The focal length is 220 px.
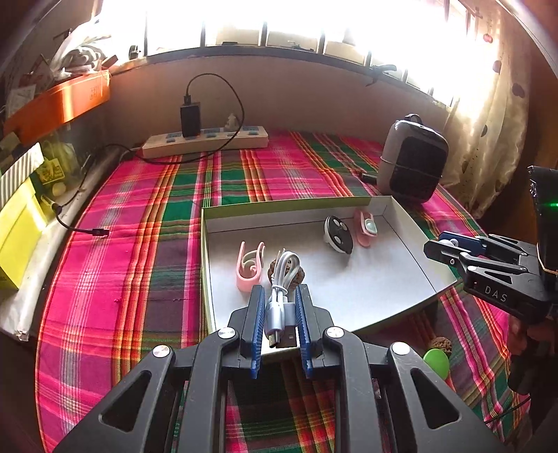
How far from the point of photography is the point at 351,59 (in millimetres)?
400

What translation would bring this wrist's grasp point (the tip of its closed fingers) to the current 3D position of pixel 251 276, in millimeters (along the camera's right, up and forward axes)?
(-24, 0, 54)

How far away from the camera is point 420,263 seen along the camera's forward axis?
8.85 inches

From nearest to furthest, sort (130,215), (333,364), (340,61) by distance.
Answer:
(333,364) → (130,215) → (340,61)

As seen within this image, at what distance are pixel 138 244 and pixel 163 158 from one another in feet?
0.754

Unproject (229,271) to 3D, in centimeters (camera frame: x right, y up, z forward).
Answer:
(-4.6, -3.3, 19.7)

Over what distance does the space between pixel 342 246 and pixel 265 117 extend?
41.3 centimetres

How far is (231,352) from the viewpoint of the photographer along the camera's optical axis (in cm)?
7.1

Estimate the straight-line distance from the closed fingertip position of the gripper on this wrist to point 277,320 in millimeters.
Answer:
27

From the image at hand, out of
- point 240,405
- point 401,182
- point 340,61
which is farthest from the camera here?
point 340,61

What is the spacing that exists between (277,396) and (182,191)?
27.6 centimetres

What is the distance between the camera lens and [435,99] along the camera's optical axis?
0.479 meters

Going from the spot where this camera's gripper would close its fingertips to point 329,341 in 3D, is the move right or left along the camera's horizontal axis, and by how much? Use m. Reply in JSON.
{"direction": "right", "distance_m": 0.020}

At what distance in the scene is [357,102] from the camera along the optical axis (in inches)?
18.74

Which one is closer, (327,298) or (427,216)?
(327,298)

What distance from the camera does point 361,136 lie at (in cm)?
55.3

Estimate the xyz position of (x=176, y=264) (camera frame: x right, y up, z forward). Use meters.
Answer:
(-0.102, -0.028, 0.197)

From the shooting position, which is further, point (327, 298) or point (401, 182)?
point (401, 182)

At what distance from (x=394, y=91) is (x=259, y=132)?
0.436m

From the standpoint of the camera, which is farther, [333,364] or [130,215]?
[130,215]

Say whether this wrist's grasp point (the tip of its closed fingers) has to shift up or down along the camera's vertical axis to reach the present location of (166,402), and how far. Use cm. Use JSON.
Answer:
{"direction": "down", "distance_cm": 1.8}

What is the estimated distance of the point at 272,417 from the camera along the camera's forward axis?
0.371 feet

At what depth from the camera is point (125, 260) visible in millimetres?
190

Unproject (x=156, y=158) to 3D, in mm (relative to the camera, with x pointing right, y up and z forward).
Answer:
(-244, 156, 355)

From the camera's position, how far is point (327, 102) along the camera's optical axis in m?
0.467

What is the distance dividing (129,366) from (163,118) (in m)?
0.499

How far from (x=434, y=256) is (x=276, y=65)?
0.495 m
